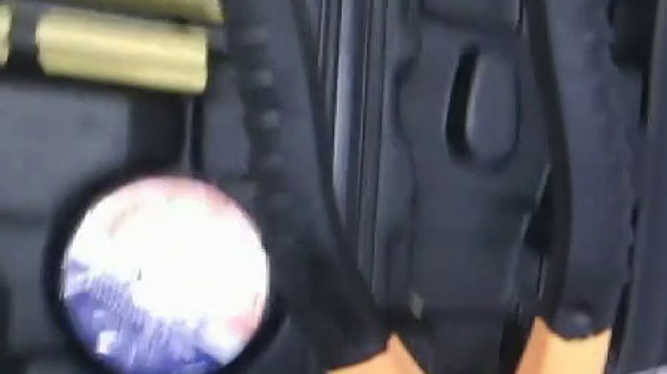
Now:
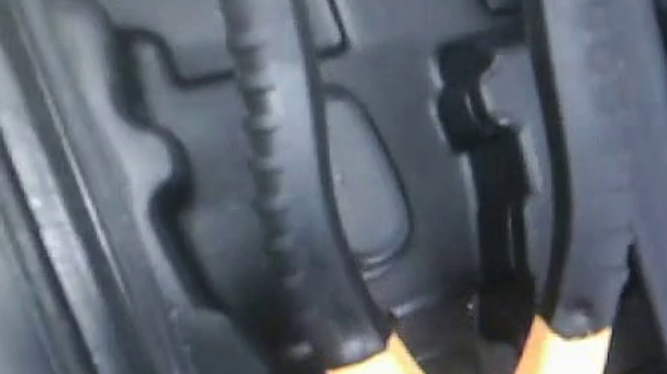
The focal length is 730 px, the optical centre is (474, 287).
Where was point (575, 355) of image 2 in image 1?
moved
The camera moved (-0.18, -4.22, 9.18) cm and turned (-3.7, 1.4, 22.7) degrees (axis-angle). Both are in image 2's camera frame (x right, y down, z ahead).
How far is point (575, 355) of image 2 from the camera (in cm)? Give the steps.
In image 1: it moved, so can't triangulate
Depth by eye ~ 10.8 cm
